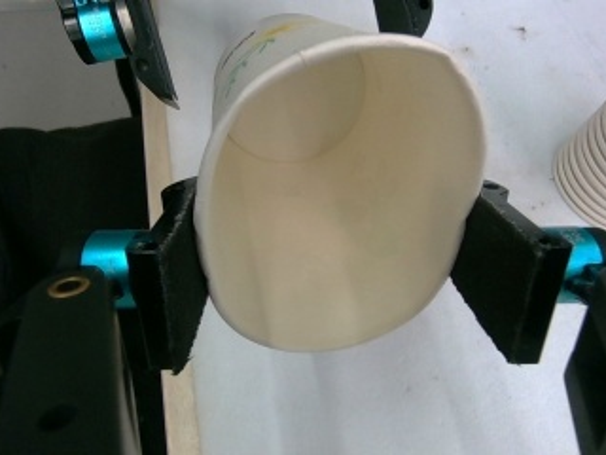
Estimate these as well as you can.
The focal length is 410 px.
measured depth of the point at column 582, row 135	0.23m
the point at column 23, row 404 depth from viewpoint	0.05m
distance from camera to the point at column 86, row 162	0.36m
range the point at column 135, row 192 to the point at column 14, row 97	0.98m
the point at column 510, row 186 camera depth	0.24m
